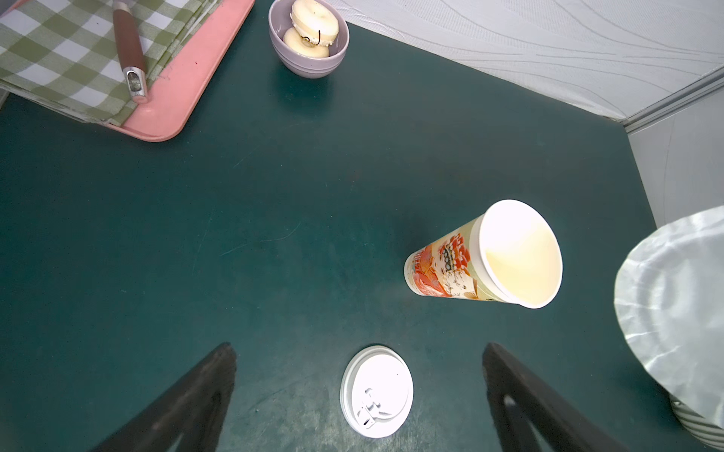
**teleop check: sideways distance from claw to the milk tea cup at 442,270? Write numbers in words.**
right nine centimetres

**30 centimetres forward along the gripper axis — would that still leave it short of the milk tea cup at 442,270? Write 1 for yes and 0 for no.**
0

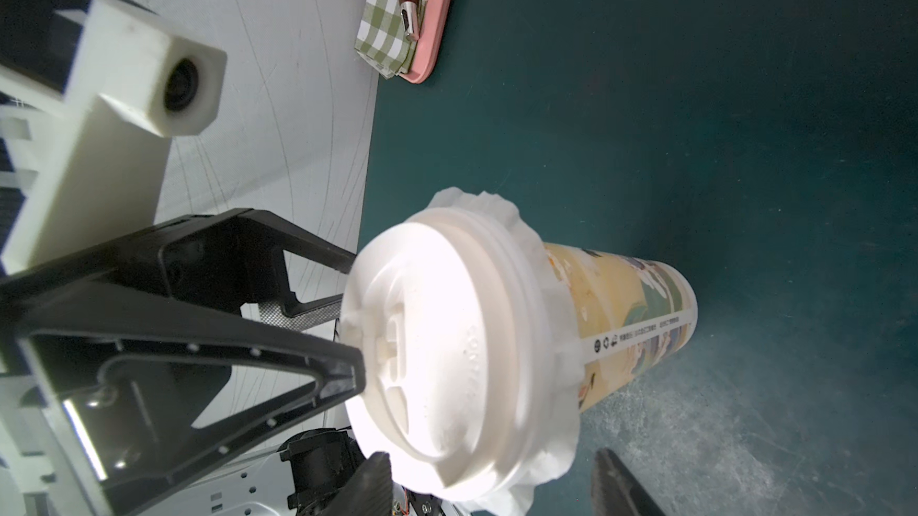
**teleop check: sideways distance from claw to the white domed lid at 450,358? Write numbers in words.**
left one centimetre

**70 centimetres forward along the gripper axis — would that still leave it short of the pink tray at 433,37? Write 1 for yes and 0 for no.**
0

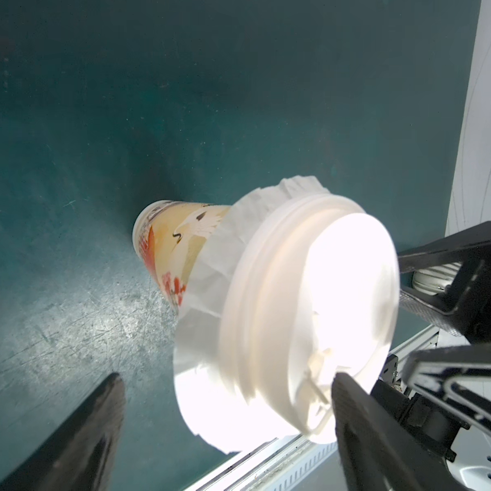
**teleop check: sideways distance from claw to the white domed lid? Write numbers in words.**
right three centimetres

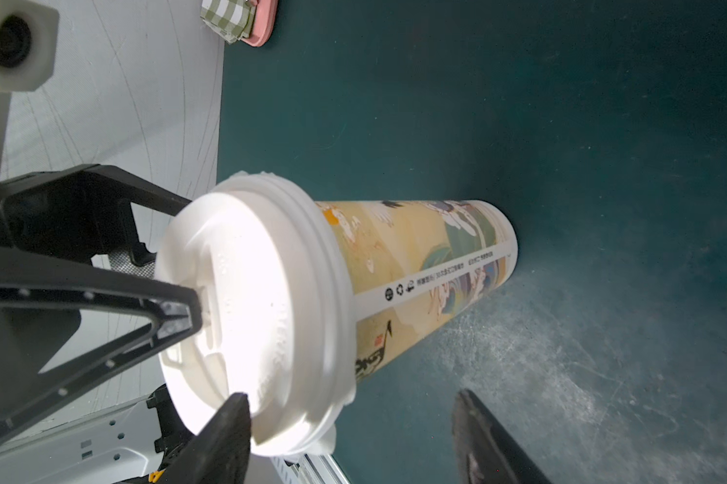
**teleop check: sideways distance from claw to the pink tray at 273,6? Write numbers in words.**
left nine centimetres

